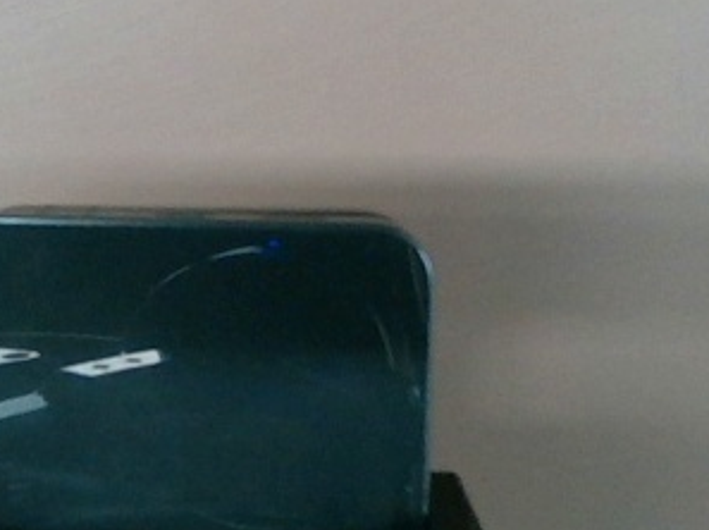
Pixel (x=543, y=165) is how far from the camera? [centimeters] About 19.5 centimeters.
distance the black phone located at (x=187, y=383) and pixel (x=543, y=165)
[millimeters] Just about 93 millimeters.
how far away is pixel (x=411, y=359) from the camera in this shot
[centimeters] About 14.2 centimeters from the camera.
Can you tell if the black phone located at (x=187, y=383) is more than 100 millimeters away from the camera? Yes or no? yes
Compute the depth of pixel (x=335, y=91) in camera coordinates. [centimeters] Maybe 18.6 centimeters.
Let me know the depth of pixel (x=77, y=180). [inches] 7.2 inches.
